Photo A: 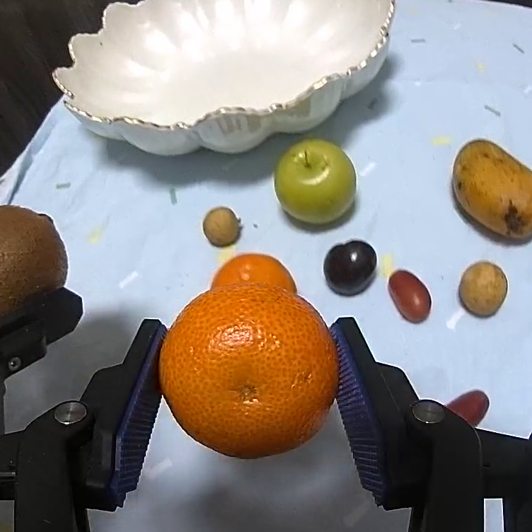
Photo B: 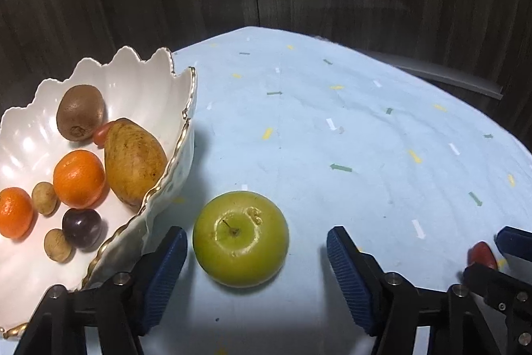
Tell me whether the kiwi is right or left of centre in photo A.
left
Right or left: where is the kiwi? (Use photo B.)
left
